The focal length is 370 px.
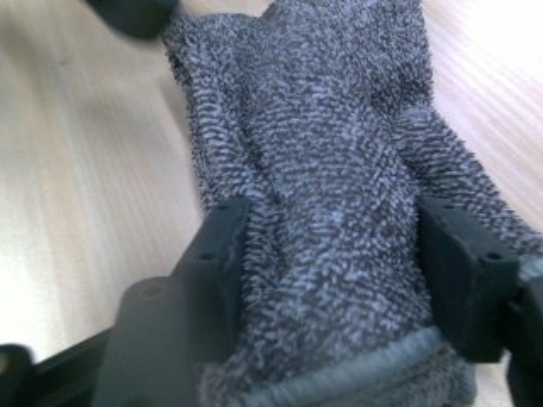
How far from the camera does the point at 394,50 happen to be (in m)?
0.122

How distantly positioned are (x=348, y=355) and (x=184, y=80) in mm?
102

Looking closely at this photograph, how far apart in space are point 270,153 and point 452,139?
5.4 centimetres

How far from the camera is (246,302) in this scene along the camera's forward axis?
3.12 inches

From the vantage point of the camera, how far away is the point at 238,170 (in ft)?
0.323

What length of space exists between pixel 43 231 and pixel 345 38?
0.390 ft

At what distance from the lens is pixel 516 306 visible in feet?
0.206

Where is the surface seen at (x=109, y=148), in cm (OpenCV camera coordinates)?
(-6.2, -2.1, 14.6)

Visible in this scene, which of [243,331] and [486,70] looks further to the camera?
[486,70]

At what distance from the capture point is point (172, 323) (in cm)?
5.8

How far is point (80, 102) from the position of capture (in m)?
0.160

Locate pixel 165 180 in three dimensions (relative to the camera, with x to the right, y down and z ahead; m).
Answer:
(-0.038, -0.008, 0.136)

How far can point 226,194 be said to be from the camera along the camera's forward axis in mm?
96

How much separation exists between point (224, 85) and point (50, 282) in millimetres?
82

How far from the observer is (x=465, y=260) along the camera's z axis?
67mm

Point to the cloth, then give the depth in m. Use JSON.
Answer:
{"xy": [323, 170], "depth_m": 0.090}

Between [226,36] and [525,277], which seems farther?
[226,36]

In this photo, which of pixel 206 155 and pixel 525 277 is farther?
pixel 206 155
